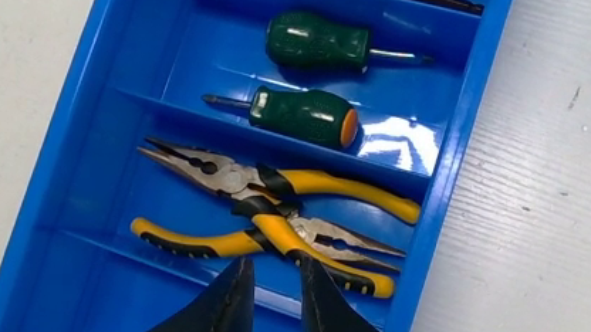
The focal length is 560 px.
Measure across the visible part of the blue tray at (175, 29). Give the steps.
Physical size ≈ 19.6 cm
Edge pixels: (77, 52), (457, 170)
Size in pixels = sqrt((457 - 77)^2 + (170 - 52)^2) = 398 px
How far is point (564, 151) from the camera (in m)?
0.31
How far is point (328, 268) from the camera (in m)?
0.29
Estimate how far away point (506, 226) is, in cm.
31.1
